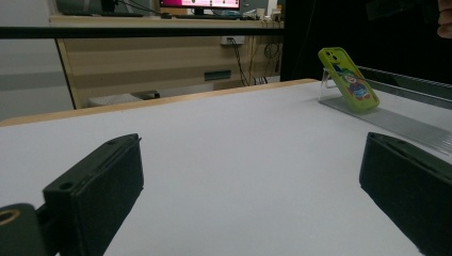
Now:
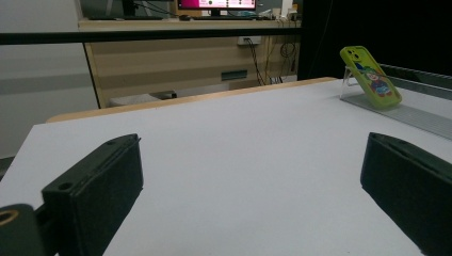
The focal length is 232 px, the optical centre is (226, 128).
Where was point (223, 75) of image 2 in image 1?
[206, 75]
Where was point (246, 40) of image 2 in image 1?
[230, 39]
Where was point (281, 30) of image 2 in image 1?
[265, 30]
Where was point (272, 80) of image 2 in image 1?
[256, 81]
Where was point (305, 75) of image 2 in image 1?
[288, 76]
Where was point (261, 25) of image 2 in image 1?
[245, 24]
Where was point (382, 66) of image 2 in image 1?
[360, 68]
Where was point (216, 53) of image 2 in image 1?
[199, 53]
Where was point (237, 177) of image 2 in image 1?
[199, 191]
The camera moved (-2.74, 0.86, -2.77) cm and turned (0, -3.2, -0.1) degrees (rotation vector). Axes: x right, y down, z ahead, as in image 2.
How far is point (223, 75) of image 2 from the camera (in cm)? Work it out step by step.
Same point in image 1: (206, 75)
Lens distortion: small
Without the rotation = (206, 75) rotated by (0, 3.2, 0.1) degrees = (219, 75)
Parallax in x = 219 - 223 = -4 px, too small to triangulate
Estimated depth ≈ 166.1 cm
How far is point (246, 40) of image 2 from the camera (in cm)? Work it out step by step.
Same point in image 1: (230, 39)
Lens distortion: small
Without the rotation = (230, 39) rotated by (0, 3.2, 0.1) degrees = (243, 39)
Parallax in x = 243 - 246 = -3 px, too small to triangulate
Estimated depth ≈ 159.4 cm
